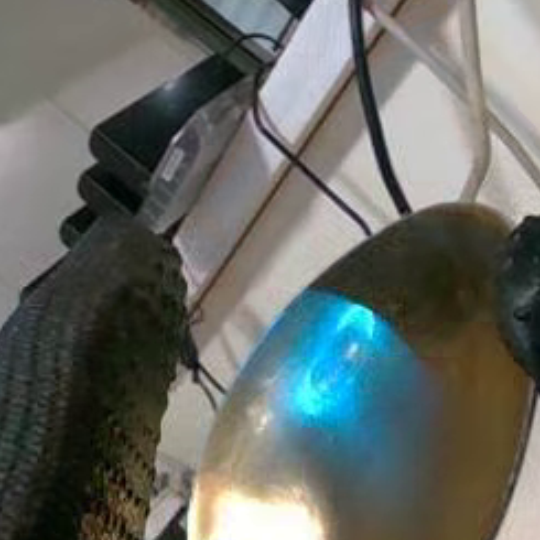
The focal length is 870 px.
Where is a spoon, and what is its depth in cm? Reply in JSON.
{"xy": [358, 472], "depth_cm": 10.6}
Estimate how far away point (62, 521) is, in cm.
6.2
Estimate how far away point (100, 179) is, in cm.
73.4
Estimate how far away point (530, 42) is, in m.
0.470
